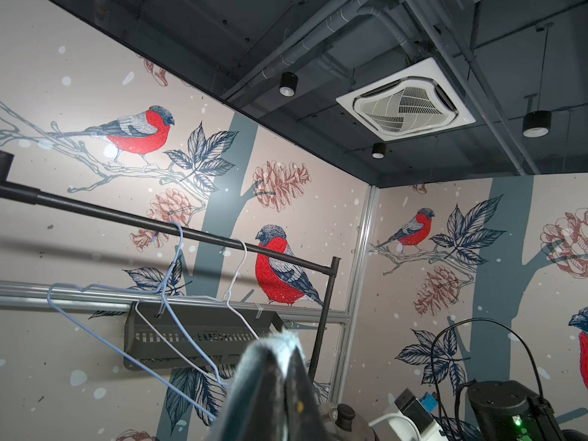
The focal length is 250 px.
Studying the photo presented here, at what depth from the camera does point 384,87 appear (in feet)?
7.309

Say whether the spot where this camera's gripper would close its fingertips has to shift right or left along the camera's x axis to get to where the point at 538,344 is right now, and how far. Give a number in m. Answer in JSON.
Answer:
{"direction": "right", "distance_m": 0.577}

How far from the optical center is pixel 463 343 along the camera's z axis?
72.8 centimetres

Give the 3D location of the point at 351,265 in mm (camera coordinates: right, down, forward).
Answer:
(242, 176, 1071)

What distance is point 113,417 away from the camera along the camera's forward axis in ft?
1.870

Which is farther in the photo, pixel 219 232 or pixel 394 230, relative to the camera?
pixel 394 230

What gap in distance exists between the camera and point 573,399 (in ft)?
1.857

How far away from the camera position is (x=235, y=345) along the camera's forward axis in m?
0.575

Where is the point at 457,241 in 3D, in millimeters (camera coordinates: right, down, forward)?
(497, 61, 786)

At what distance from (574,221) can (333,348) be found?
80.8cm

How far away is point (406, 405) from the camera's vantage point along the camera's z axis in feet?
1.026

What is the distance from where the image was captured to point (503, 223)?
707 millimetres

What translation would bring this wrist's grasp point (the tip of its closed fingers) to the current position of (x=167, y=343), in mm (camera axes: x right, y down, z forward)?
(-242, 175, 378)

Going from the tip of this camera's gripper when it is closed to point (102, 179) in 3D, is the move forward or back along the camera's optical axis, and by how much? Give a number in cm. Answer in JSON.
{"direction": "forward", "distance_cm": 43.6}

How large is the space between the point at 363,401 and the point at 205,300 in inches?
27.37

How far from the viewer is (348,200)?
104.5cm

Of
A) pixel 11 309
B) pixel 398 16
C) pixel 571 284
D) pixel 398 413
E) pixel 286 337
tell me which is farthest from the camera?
pixel 398 16

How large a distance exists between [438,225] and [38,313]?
106.8 centimetres

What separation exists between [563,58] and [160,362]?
381.2cm

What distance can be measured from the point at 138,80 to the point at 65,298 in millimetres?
475

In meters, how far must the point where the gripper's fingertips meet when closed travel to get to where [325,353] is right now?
1.016

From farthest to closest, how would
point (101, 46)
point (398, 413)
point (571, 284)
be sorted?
point (571, 284)
point (101, 46)
point (398, 413)

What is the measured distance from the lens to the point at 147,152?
58.7 centimetres

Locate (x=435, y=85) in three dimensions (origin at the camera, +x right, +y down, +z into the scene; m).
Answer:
(1.151, -1.041, 2.075)

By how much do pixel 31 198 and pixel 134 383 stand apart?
0.519 meters

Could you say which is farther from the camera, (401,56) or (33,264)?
(401,56)

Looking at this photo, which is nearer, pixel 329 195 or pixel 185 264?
pixel 185 264
